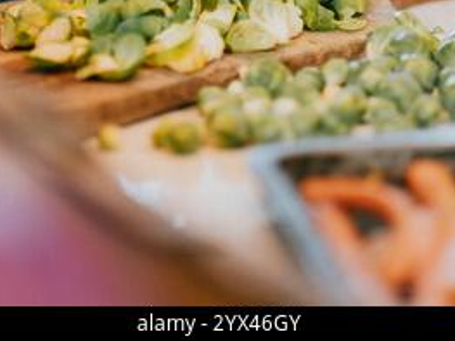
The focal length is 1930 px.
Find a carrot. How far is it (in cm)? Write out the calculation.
Position in the image: (358, 196)
Edge pixels: (300, 184), (409, 206)
Size in the image = sqrt((409 - 300)^2 + (206 - 184)^2) = 111 px
True size: about 6.9 cm
Distance = focal length * true size / size in the image = 1930 * 6.9 / 111 = 120.0 cm
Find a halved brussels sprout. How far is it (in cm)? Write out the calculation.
Position in the image: (185, 47)
Edge pixels: (146, 54), (222, 40)
Size in the image = sqrt((222 - 146)^2 + (54 - 40)^2) = 77 px
True size: about 6.1 cm
Distance = focal length * true size / size in the image = 1930 * 6.1 / 77 = 152.9 cm
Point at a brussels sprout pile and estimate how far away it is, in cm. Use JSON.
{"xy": [184, 16], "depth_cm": 156.9}
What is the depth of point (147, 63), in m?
1.53
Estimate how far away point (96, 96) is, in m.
1.46
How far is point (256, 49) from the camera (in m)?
1.56
